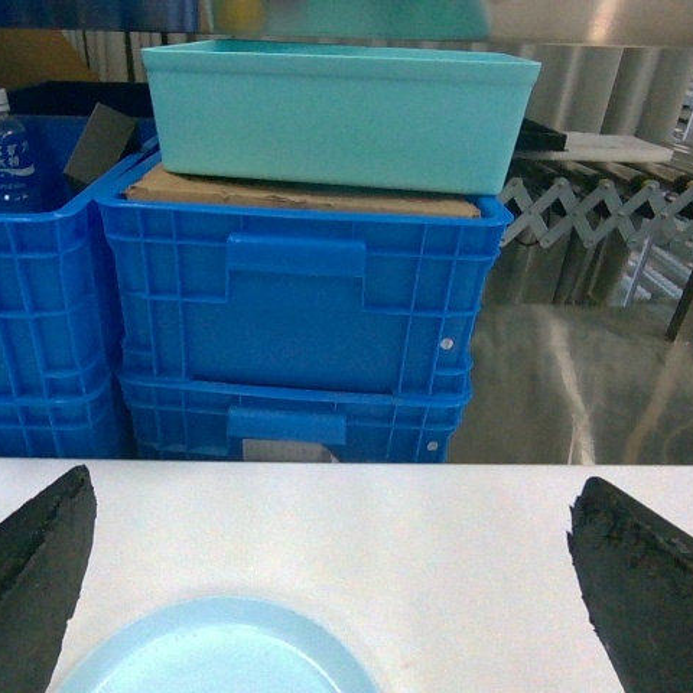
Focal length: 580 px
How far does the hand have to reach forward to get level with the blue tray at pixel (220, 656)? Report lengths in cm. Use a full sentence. The blue tray at pixel (220, 656) lies ahead of the gripper tips, along the gripper axis, by 13 cm.
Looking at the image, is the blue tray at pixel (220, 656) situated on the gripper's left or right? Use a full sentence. To reach the blue tray at pixel (220, 656), the hand has to go left.
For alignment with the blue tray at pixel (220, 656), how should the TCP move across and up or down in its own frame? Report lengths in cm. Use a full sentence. To line the gripper up with the blue tray at pixel (220, 656) in its own frame, it should move 5 cm left and 26 cm down.
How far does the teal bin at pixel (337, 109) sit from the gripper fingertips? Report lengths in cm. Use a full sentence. Measured at the fingertips, my distance to the teal bin at pixel (337, 109) is 43 cm.
